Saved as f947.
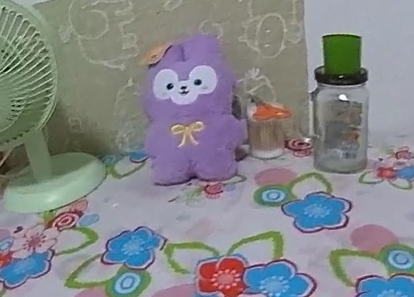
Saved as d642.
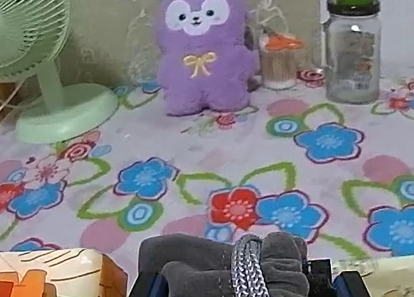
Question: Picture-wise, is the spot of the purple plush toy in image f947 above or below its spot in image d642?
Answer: below

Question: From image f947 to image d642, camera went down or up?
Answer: down

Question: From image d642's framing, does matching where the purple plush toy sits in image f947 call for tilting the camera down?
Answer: no

